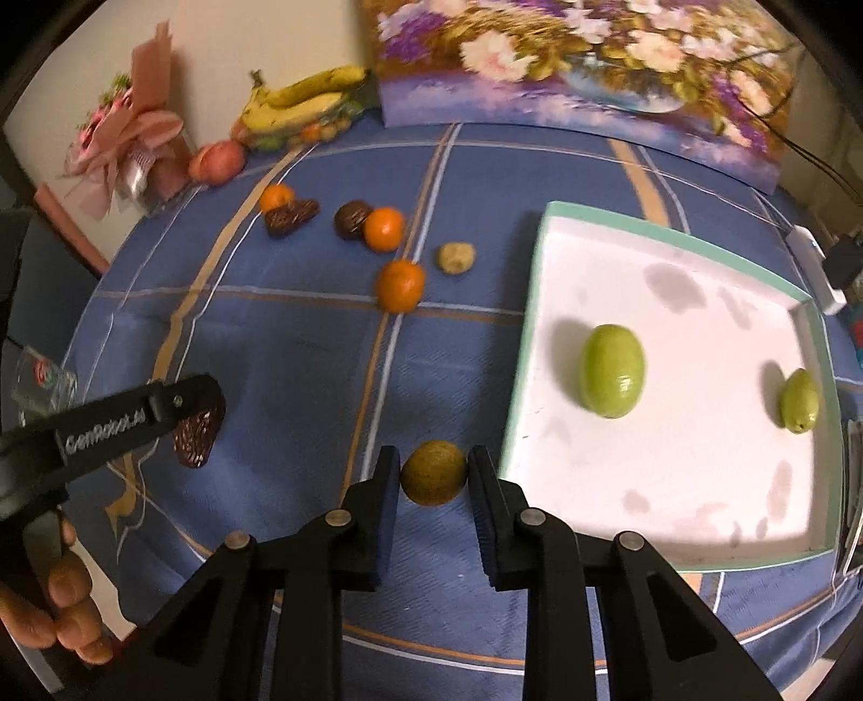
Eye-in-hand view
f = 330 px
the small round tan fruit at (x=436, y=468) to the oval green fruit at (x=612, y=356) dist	10 cm
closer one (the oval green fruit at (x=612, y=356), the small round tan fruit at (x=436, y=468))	the small round tan fruit
